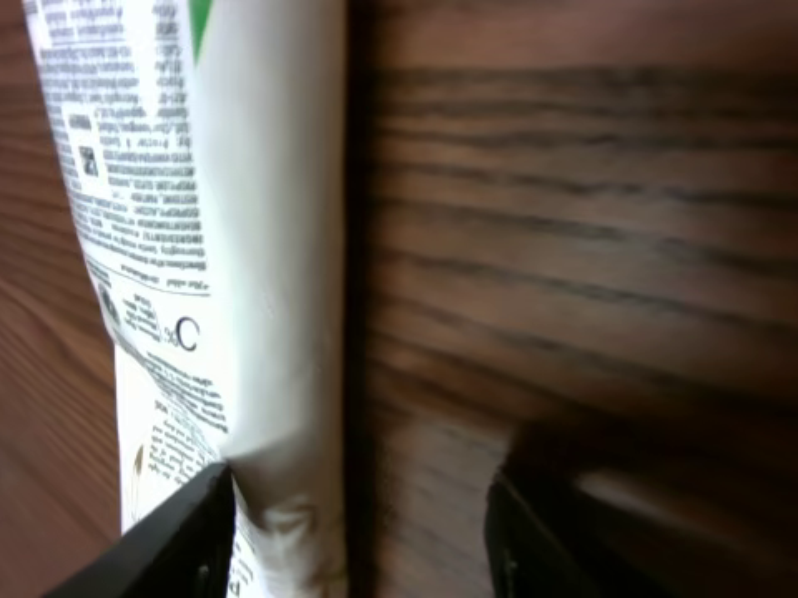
In the tool frame, the up-or-down offset from the tool line to the tube is 6.7 centimeters up.
With respect to the gripper tips, the lateral displacement of the tube is 2.3 centimeters to the left.
